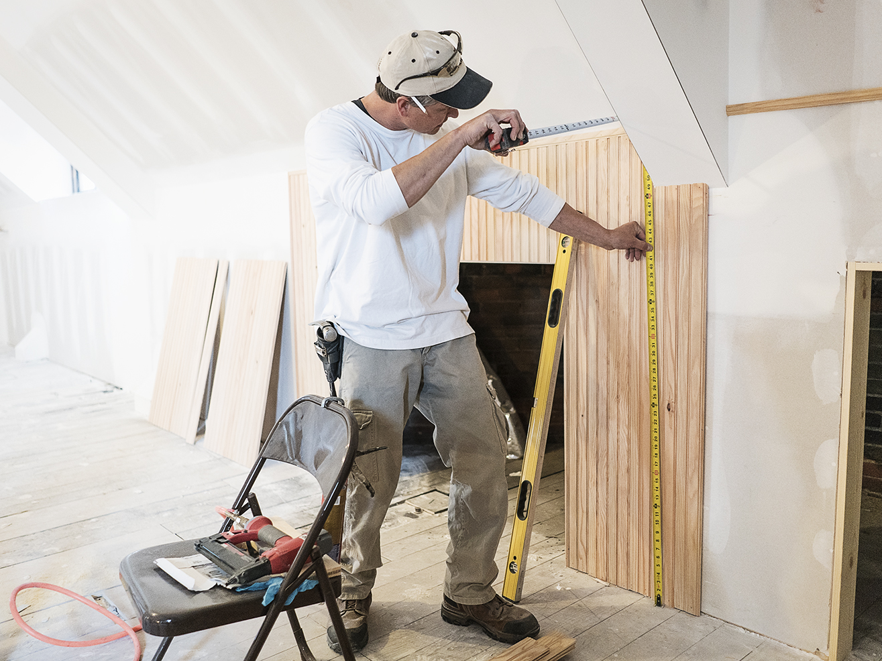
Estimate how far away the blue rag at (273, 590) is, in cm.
158.2
